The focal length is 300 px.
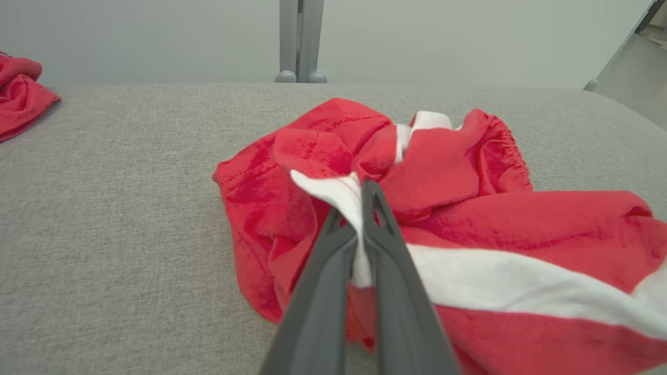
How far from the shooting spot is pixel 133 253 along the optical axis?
0.164 meters

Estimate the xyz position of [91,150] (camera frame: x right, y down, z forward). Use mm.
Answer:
(-170, -26, 213)

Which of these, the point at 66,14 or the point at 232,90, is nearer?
the point at 232,90

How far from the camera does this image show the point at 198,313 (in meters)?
0.149

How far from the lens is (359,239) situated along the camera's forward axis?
0.080m

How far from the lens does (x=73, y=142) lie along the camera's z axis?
21.7cm

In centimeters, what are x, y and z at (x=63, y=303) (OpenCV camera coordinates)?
(-12.8, 5.5, 14.4)

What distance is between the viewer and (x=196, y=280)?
159 millimetres

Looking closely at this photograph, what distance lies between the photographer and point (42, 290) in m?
0.146

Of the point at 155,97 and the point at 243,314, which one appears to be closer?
the point at 243,314

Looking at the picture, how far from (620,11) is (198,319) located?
3.799 feet

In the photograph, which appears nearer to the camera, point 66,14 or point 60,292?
point 60,292

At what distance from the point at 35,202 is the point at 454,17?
72.3 centimetres

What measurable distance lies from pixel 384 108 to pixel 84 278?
26.9 cm

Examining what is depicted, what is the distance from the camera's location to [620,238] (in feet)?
0.516

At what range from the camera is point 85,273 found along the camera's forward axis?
0.154 meters

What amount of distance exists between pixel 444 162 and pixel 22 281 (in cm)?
21.4
